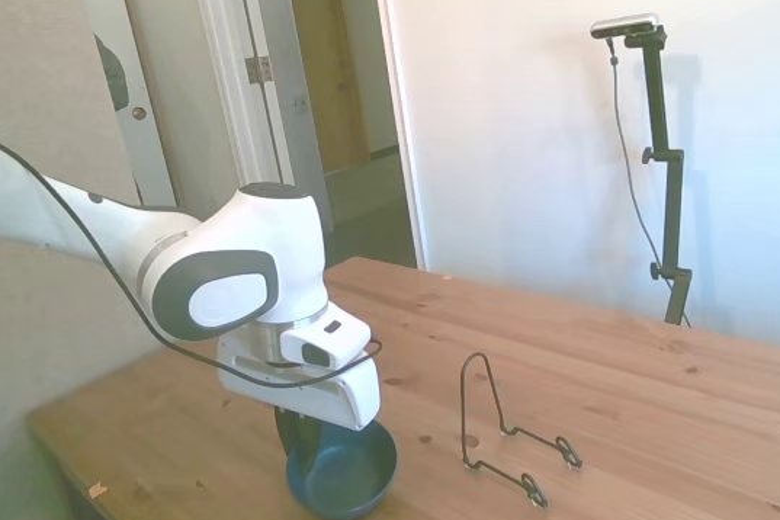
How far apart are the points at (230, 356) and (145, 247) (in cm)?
17.8
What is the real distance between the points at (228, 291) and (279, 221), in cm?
7.9
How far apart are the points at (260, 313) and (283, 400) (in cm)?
14.8
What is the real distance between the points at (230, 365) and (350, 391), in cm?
16.4
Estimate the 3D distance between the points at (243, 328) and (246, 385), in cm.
6.4
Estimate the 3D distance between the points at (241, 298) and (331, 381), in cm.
14.5
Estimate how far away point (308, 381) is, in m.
0.611
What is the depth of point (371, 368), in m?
0.604
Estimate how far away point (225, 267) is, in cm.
50.3
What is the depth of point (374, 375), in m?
0.606
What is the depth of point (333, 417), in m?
0.607
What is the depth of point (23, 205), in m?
0.481
